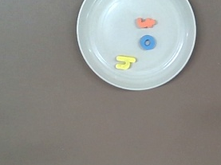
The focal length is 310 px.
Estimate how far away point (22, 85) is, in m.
0.567
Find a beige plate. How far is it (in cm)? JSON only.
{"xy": [103, 17], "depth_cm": 52.5}
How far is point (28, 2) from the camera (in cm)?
52.7
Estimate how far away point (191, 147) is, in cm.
59.4
